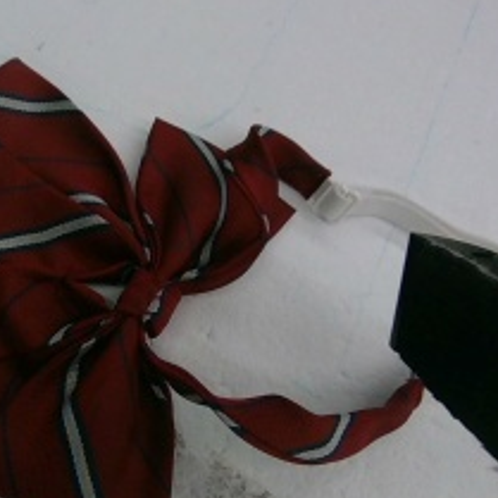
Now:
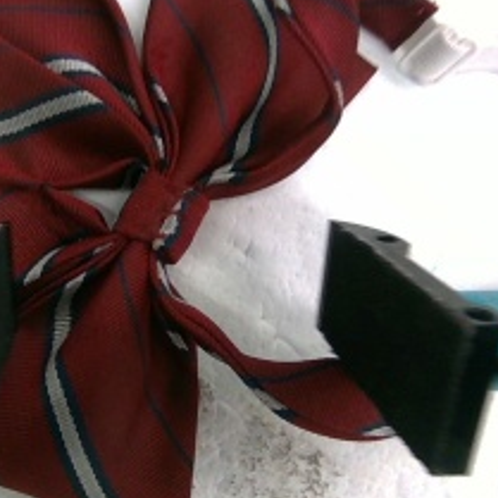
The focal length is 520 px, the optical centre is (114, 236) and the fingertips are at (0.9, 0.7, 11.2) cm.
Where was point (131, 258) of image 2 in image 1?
[126, 329]
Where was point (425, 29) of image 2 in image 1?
[324, 186]
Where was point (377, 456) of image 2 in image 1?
[312, 497]
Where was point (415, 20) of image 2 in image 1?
[318, 180]
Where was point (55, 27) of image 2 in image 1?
[76, 173]
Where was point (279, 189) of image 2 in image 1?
[230, 290]
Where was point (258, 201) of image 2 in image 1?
[216, 298]
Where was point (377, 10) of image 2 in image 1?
[293, 173]
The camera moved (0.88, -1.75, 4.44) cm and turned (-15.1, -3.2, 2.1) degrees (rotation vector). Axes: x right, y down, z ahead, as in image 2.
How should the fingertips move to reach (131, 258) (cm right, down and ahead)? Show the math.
In image 1: (126, 329)
Lens distortion: small
With the camera's turn undone = (126, 329) rotated by (15.1, 3.2, -2.1) degrees = (156, 190)
Shift in y = 190 - 258 = -68 px
Pixels from centre = 190 - 236 = -46 px
Depth = (focal length * move down - pixels from centre * move ahead) / shift = (520 * (-1.75) - (-46) * 4.44) / (-68) = (-910 - (-204.24)) / (-68) = -705.76 / (-68) = 10.4 cm
Right of the camera = (x - centre x) * depth / focal length = (131 - 114) * 10.4 / 520 = 0.3 cm
Down from the camera = (y - centre y) * depth / focal length = (258 - 236) * 10.4 / 520 = 0.4 cm
Offset = (right, down, depth) - fingertips = (0.3, 0.4, 10.4) - (0.9, 0.7, 11.2) = (-0.6, -0.3, -0.8) cm
Would the fingertips close on that exact spot? yes
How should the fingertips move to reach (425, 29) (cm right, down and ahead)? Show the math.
In image 1: (324, 186)
Lens distortion: small
With the camera's turn undone = (324, 186) rotated by (15.1, 3.2, -2.1) degrees = (369, 28)
Shift in x = 369 - 425 = -56 px
Pixels from centre = 369 - 114 = 255 px
Depth = (focal length * move right - pixels from centre * move ahead) / shift = (520 * 0.88 - 255 * 4.44) / (-56) = (457.6 - 1132.2) / (-56) = -674.6 / (-56) = 12.0 cm
Right of the camera = (x - centre x) * depth / focal length = (425 - 114) * 12.0 / 520 = 7.2 cm
Down from the camera = (y - centre y) * depth / focal length = (29 - 236) * 12.0 / 520 = -4.8 cm
Offset = (right, down, depth) - fingertips = (7.2, -4.8, 12.0) - (0.9, 0.7, 11.2) = (6.3, -5.5, 0.8) cm
Would the fingertips close on that exact spot? no
